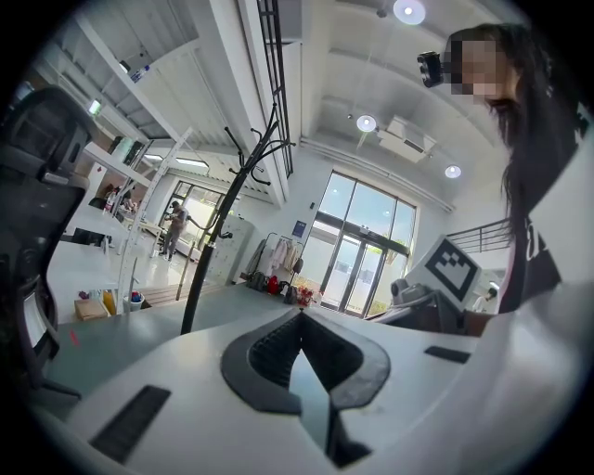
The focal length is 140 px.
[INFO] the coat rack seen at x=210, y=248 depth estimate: 0.57 m.
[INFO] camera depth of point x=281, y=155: 2.56 m.
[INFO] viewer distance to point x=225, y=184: 4.55 m.
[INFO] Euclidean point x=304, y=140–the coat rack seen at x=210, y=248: 5.03 m.
